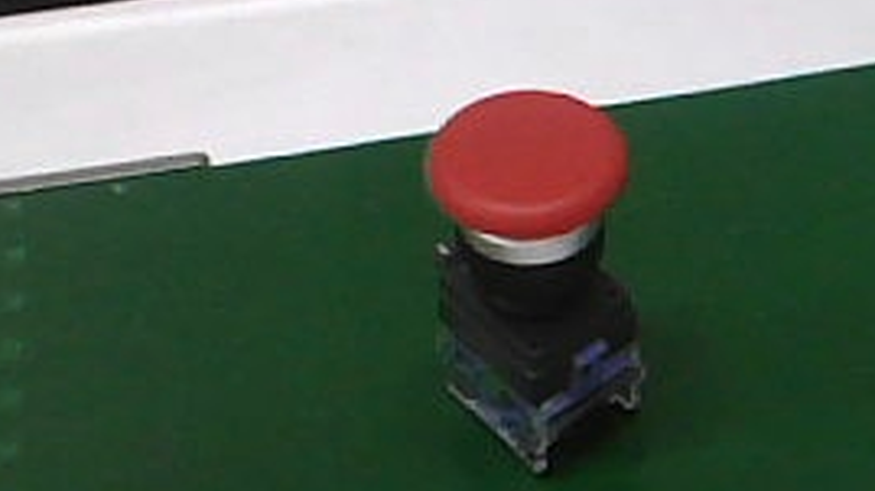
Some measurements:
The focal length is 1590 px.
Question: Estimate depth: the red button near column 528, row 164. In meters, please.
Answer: About 0.293 m

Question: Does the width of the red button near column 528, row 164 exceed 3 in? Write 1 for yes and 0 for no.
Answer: 0

